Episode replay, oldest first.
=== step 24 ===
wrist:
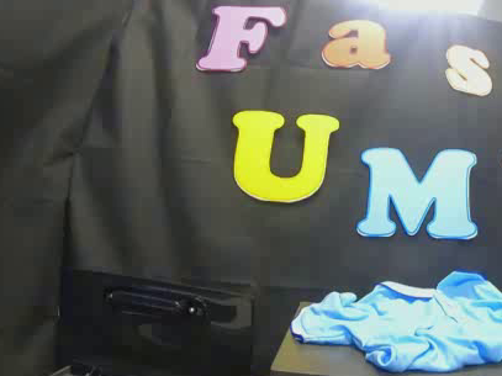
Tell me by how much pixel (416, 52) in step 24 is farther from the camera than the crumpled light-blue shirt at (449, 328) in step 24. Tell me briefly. Around 873 mm, I think.
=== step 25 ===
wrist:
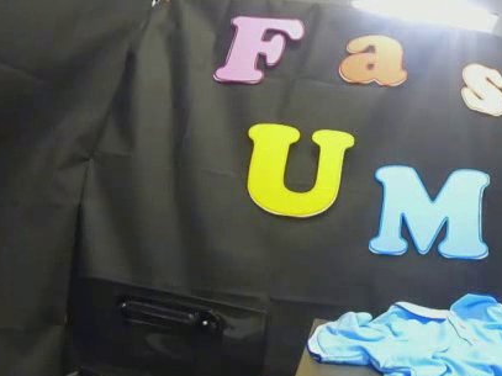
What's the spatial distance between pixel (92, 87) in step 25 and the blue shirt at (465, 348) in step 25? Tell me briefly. 1271 mm or so.
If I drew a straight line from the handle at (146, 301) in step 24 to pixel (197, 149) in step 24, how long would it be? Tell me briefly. Close to 707 mm.
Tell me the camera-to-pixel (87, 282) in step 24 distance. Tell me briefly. About 669 mm from the camera.
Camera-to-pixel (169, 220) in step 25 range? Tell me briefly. Roughly 1204 mm from the viewpoint.
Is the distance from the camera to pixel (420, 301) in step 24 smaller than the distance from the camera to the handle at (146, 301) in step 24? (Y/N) Y
